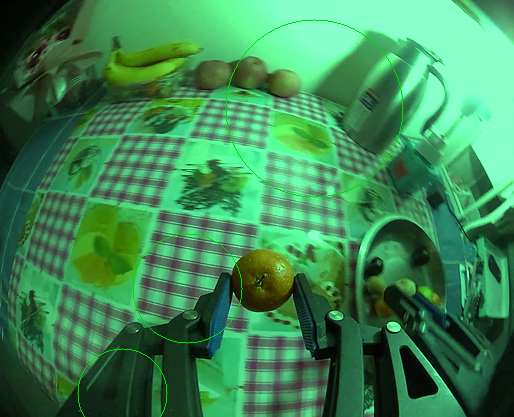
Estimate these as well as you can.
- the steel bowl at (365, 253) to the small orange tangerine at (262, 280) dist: 163 mm.
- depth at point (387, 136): 309 mm.
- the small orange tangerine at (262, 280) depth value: 103 mm.
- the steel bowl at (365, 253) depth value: 210 mm.
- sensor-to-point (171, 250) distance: 202 mm.
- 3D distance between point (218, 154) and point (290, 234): 151 mm.
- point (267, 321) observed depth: 192 mm.
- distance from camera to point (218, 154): 265 mm.
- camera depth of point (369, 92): 261 mm.
